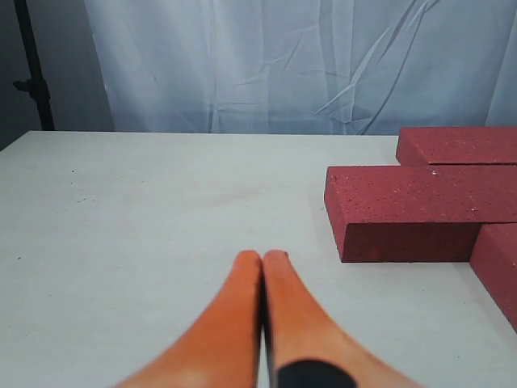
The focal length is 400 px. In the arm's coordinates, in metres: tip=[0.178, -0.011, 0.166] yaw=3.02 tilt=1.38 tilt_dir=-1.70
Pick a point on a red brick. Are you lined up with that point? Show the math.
Red brick: at (494, 255)
Spot straight below the gripper: below the picture
Gap right in the picture ≈ 0.221 m
Gap up in the picture ≈ 0.187 m
Picture right, in the arm's axes = (cos(yaw), sin(yaw)) = (cos(3.02), sin(3.02)) = (-0.993, 0.121)
Picture up, in the arm's axes = (-sin(yaw), cos(yaw)) = (-0.121, -0.993)
Move = gap right × picture right + gap up × picture up = 0.221 × (-0.993, 0.121) + 0.187 × (-0.121, -0.993) = (-0.242, -0.159) m
Target = tip + move = (0.178, -0.011) + (-0.242, -0.159) = (-0.064, -0.170) m
Length of the move = √((-0.242)² + (-0.159)²) = 0.290 m
Lined up (within 0.02 m)? 0.290 ≥ 0.02, so no
